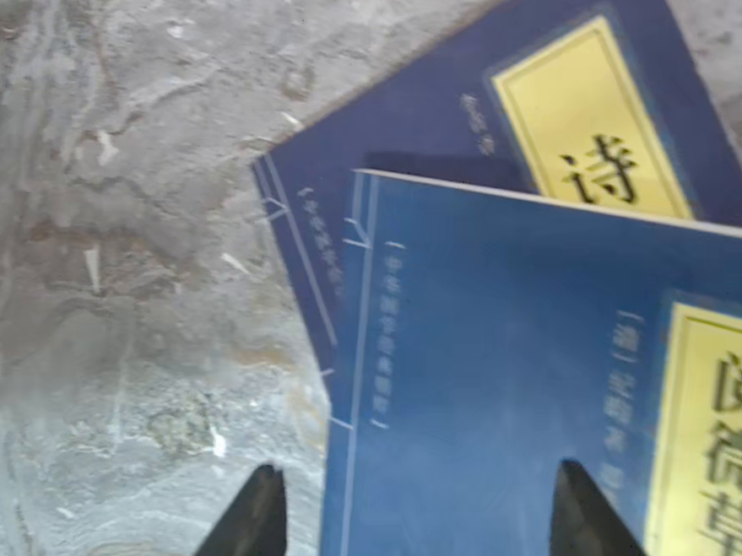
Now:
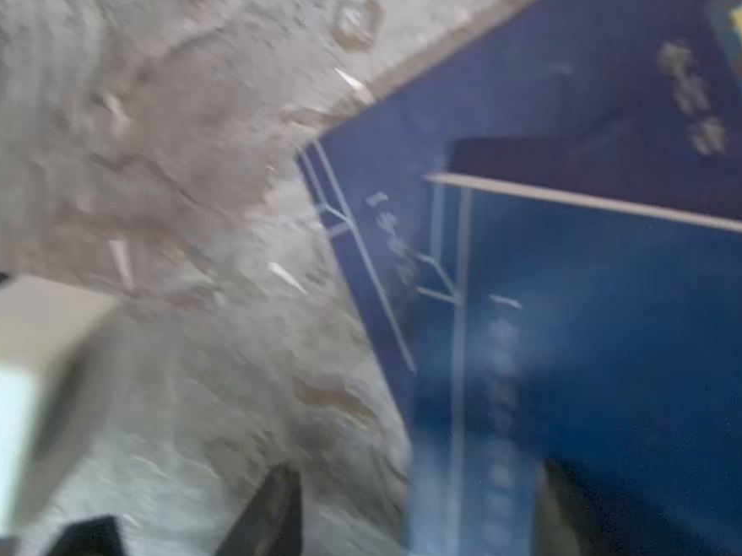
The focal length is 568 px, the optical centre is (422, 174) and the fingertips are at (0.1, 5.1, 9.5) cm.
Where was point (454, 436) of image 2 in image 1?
[359, 336]
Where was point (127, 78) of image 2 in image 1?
[119, 118]
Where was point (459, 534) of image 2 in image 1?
[352, 413]
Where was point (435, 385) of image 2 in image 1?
[350, 303]
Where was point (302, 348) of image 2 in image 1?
[242, 317]
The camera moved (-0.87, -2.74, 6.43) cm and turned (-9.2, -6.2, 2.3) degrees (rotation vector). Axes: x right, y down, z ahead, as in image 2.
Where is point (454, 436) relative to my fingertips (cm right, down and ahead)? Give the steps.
In image 1: (359, 336)
Lens distortion: small
With the camera's turn undone = (359, 336) rotated by (9.2, 6.2, -2.3) degrees = (426, 241)
Parallax in y = 241 - 436 = -195 px
Pixels from centre = 241 - 174 = 67 px
Depth = (focal length * move down - pixels from centre * move ahead) / parallax = (568 * (-2.74) - 67 * 6.43) / (-195) = (-1556.32 - 430.81) / (-195) = -1987.13 / (-195) = 10.2 cm
Right of the camera ≈ 0.6 cm
Down from the camera ≈ 4.4 cm
Offset = (right, down, depth) - fingertips = (0.6, 4.4, 10.2) - (0.1, 5.1, 9.5) = (0.5, -0.7, 0.7) cm
Would the fingertips close on that exact spot? maybe
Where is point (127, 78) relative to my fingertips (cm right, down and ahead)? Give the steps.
In image 1: (119, 118)
Lens distortion: small
With the camera's turn undone = (119, 118) rotated by (9.2, 6.2, -2.3) degrees = (183, 40)
Parallax in x = 183 - 127 = 56 px
Pixels from centre = 183 - 422 = -239 px
Depth = (focal length * move right - pixels from centre * move ahead) / parallax = (568 * (-0.87) - (-239) * 6.43) / 56 = (-494.16 - (-1536.77)) / 56 = 1042.61 / 56 = 18.6 cm
Right of the camera ≈ -9.7 cm
Down from the camera ≈ -2.9 cm
Offset = (right, down, depth) - fingertips = (-9.7, -2.9, 18.6) - (0.1, 5.1, 9.5) = (-9.8, -8.0, 9.1) cm
Would the fingertips close on that exact spot? no
